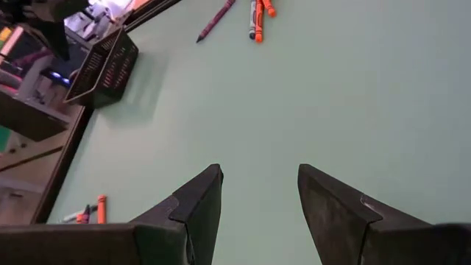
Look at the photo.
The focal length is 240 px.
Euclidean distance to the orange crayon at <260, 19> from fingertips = 0.25 meters
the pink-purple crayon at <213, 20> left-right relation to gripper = left
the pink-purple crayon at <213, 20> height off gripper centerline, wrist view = up: 0.10 meters
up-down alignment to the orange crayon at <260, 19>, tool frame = up: 0.09 meters
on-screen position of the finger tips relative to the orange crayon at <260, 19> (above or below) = below
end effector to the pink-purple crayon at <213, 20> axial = 0.31 meters
